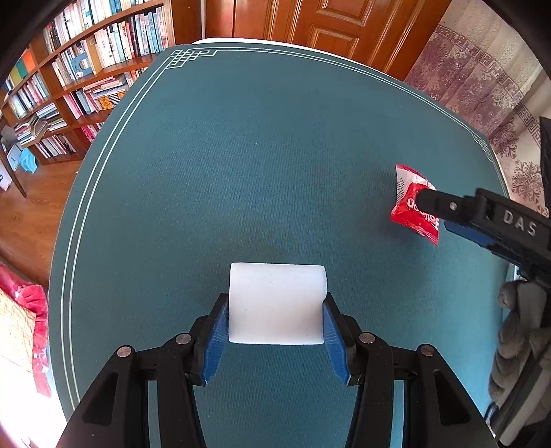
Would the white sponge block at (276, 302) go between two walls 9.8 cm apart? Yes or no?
yes
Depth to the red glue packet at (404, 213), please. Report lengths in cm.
15.6 cm
